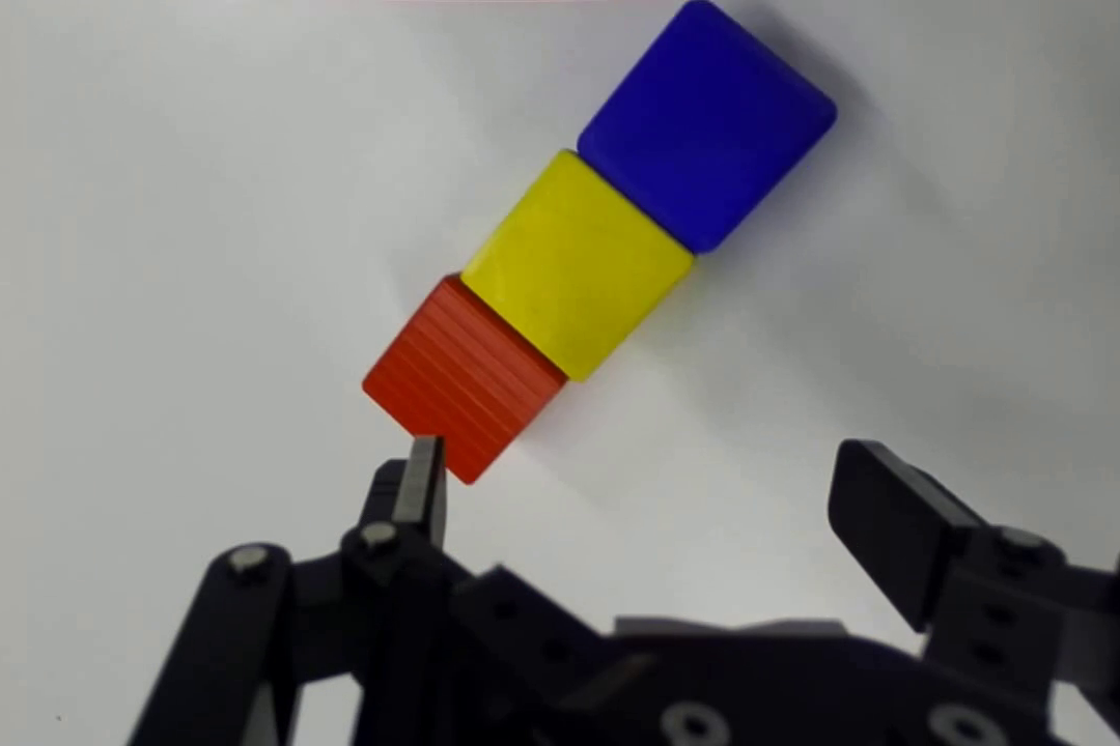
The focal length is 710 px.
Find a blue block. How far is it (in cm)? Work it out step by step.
Pixel: (712, 117)
Edge pixels: (633, 70), (774, 186)
Size in pixels = sqrt((774 - 633)^2 + (186 - 70)^2) = 183 px
Real size: about 4.8 cm
Depth = focal length * real size / size in pixels = 710 * 4.8 / 183 = 18.6 cm
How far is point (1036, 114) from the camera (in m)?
0.205
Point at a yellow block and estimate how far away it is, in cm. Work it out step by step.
Pixel: (575, 267)
Edge pixels: (518, 330), (630, 204)
Size in pixels = sqrt((630 - 518)^2 + (330 - 204)^2) = 169 px
Real size: about 4.8 cm
Depth = focal length * real size / size in pixels = 710 * 4.8 / 169 = 20.2 cm
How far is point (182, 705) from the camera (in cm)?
7.8
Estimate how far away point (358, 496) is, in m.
0.300
